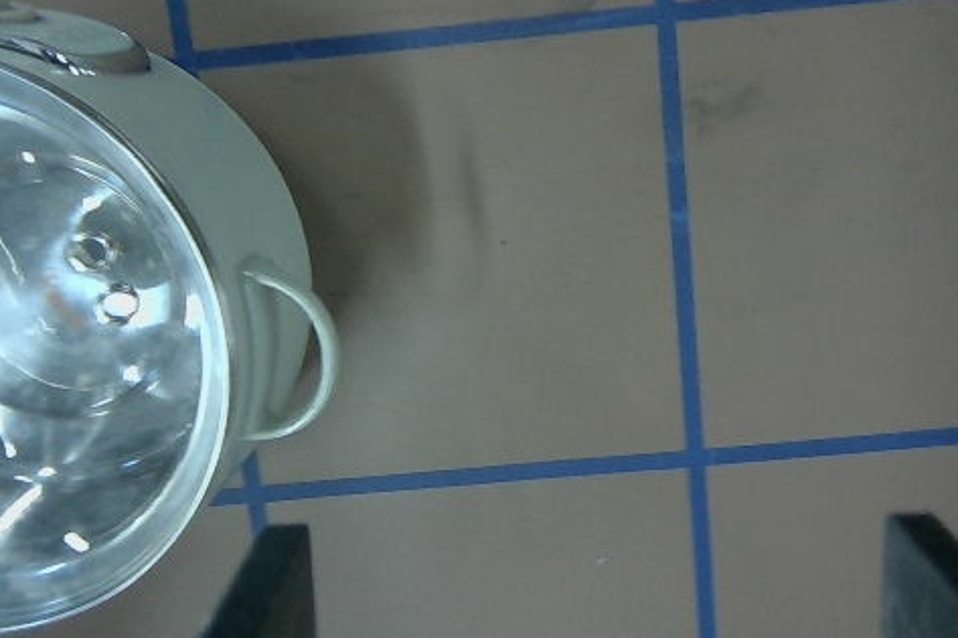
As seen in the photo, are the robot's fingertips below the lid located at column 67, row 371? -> yes
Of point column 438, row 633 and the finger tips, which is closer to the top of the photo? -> the finger tips
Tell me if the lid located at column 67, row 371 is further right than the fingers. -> no
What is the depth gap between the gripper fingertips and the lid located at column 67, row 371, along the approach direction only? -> approximately 27.4 cm
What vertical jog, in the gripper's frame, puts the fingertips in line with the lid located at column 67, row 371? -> down: 5.2 cm
